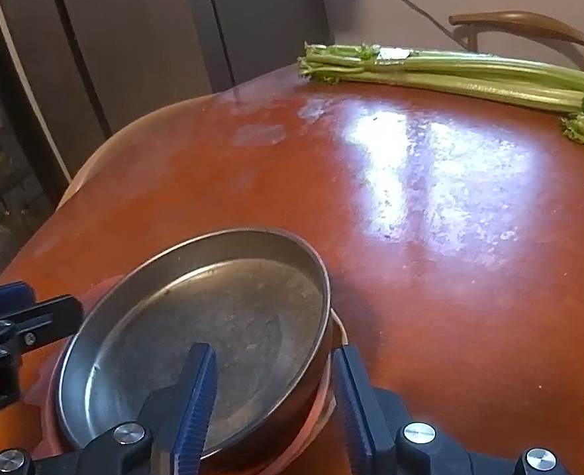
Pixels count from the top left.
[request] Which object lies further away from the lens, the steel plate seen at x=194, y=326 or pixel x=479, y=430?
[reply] Of the two, the steel plate seen at x=194, y=326 and pixel x=479, y=430, the farther is the steel plate seen at x=194, y=326.
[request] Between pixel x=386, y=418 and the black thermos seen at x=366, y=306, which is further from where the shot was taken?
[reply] I don't see any black thermos in this image.
